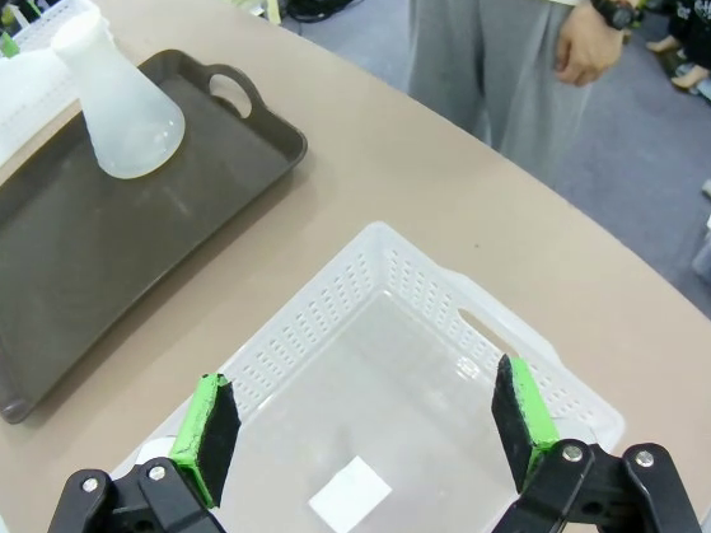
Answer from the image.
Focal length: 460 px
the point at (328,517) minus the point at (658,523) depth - 23.6 cm
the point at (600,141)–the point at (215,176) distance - 147.4 cm
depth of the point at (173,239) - 40.5 cm
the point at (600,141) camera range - 144.7 cm
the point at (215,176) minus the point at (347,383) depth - 9.4 cm
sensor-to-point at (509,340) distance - 27.3 cm
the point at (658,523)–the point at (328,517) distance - 28.0 cm
